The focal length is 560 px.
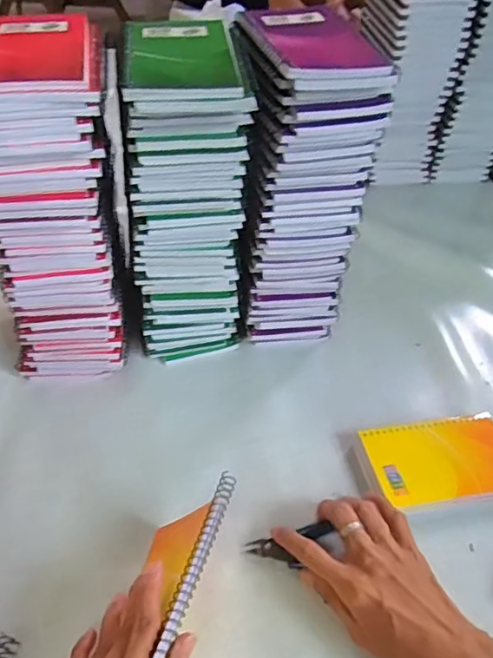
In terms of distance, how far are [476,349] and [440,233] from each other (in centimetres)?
24.7

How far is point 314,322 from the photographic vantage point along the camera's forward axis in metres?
0.593

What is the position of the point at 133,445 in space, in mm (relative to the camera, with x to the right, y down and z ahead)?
(-105, 108, 510)

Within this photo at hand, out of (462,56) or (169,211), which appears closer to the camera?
(169,211)

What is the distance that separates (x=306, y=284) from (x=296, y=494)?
0.672ft

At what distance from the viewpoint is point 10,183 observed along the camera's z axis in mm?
424

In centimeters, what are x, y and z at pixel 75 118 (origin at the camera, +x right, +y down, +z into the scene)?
(-12.0, -14.6, 40.0)

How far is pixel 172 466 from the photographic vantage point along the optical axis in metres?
0.498

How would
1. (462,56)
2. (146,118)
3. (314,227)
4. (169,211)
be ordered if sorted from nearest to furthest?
(146,118) → (169,211) → (314,227) → (462,56)

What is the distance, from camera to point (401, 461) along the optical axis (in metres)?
0.490

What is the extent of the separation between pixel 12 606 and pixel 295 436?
0.905 ft

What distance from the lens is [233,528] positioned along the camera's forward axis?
454 mm

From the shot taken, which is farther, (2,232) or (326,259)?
(326,259)

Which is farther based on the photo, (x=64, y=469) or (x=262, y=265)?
(x=262, y=265)

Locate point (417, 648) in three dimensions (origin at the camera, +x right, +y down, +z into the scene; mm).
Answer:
(110, 207, 351)

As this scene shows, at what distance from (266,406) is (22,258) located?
0.260 metres

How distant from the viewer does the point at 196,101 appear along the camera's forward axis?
40.0cm

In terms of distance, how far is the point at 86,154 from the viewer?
419 mm

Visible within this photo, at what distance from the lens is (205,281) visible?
1.713ft

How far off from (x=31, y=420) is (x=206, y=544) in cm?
23.6

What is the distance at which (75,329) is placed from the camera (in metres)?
0.520

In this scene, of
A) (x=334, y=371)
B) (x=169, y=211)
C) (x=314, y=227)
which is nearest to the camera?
(x=169, y=211)

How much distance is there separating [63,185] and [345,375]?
1.071 ft
